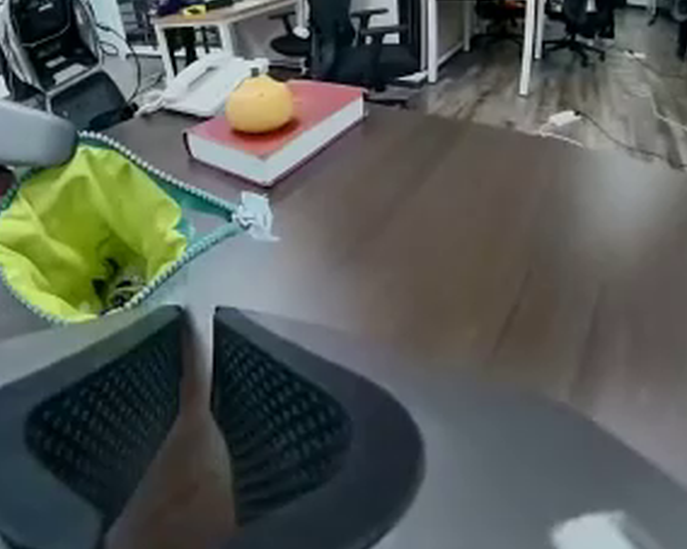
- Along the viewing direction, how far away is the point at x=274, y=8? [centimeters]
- The point at x=274, y=8 sits about 224.5cm away.
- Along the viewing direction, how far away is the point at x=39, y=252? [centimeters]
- I'd say 14.1cm.
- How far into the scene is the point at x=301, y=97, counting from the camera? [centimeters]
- The camera is 56.1cm from the point at x=301, y=97.
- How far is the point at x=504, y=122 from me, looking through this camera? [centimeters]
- Somewhere near 225.3cm.
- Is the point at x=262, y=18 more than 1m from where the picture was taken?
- Yes.
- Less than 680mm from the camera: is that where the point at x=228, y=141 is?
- Yes.
